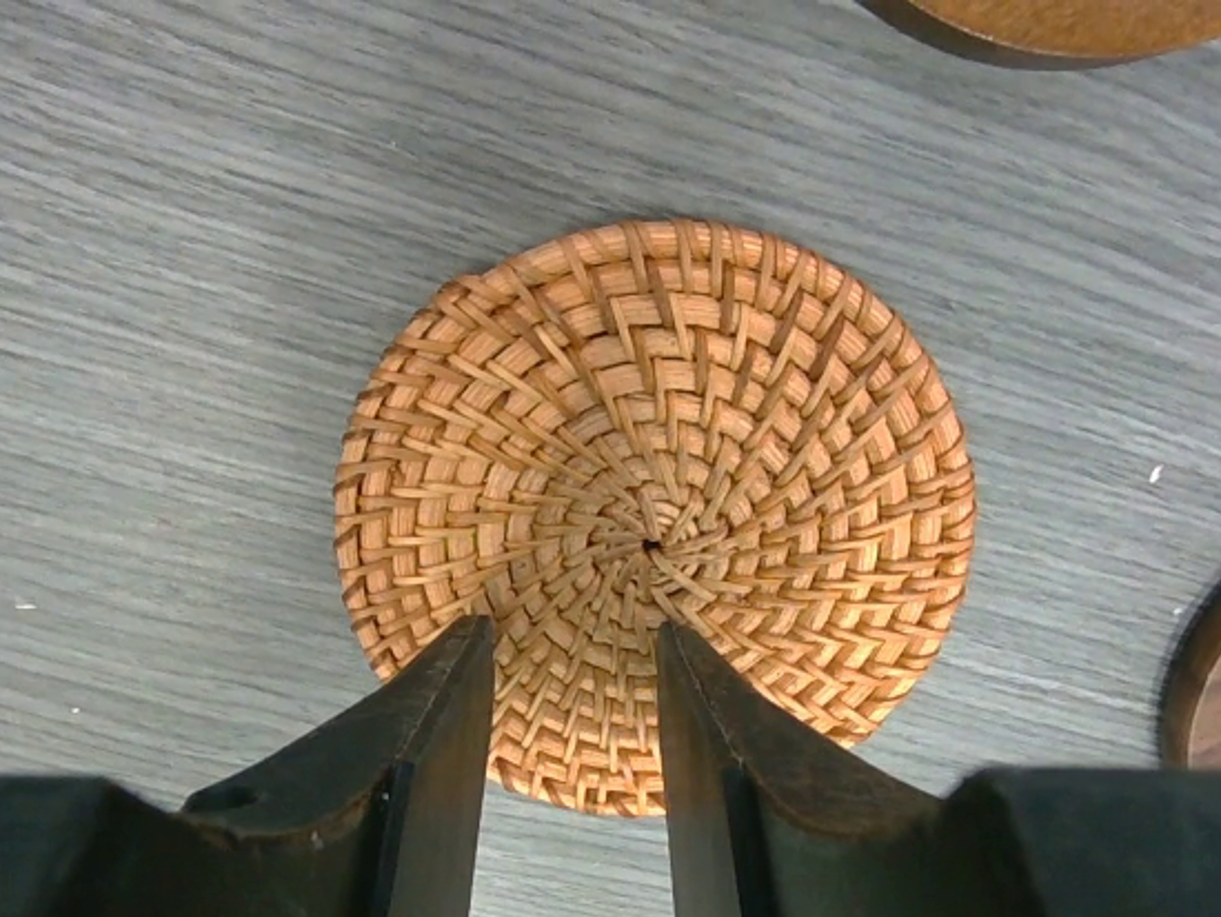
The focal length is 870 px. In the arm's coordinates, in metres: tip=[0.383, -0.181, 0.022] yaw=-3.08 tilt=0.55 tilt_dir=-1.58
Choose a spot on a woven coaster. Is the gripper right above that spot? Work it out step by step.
Woven coaster: at (644, 422)
Spot straight below the gripper: (571, 633)
Error right in the image ≈ 0.011 m
Error up in the image ≈ 0.036 m
Image right, in the arm's axes = (cos(yaw), sin(yaw)) = (cos(-3.08), sin(-3.08)) = (-0.998, -0.062)
Image up, in the arm's axes = (-sin(yaw), cos(yaw)) = (0.062, -0.998)
Move = error right * image right + error up * image up = 0.011 * (-0.998, -0.062) + 0.036 * (0.062, -0.998) = (-0.009, -0.037) m
Target = tip + move = (0.383, -0.181) + (-0.009, -0.037) = (0.374, -0.218) m
Distance to move = sqrt((-0.009)^2 + (-0.037)^2) = 0.038 m
Lined up (within 0.02 m)? 0.038 >= 0.02, so no
